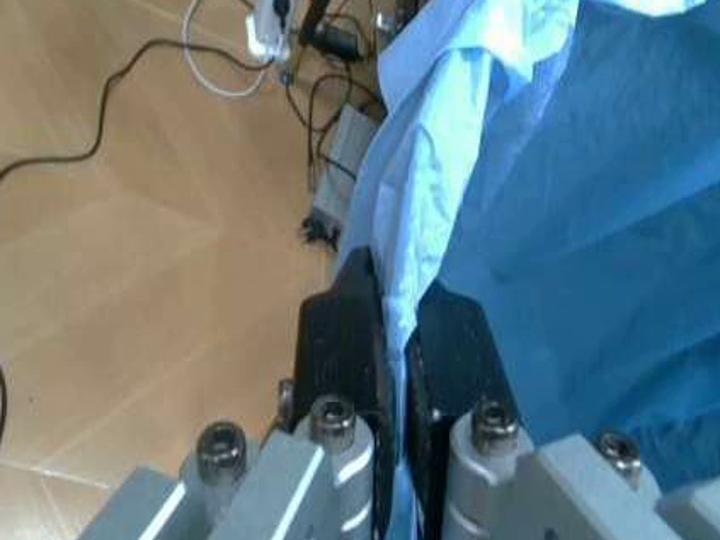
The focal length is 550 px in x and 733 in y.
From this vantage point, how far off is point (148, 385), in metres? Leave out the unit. 0.880
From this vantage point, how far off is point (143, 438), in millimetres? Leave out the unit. 844
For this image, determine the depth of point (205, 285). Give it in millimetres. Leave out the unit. 992
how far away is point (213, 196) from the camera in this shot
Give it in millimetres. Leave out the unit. 1080
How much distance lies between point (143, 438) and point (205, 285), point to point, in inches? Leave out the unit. 9.3
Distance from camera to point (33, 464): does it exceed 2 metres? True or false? False
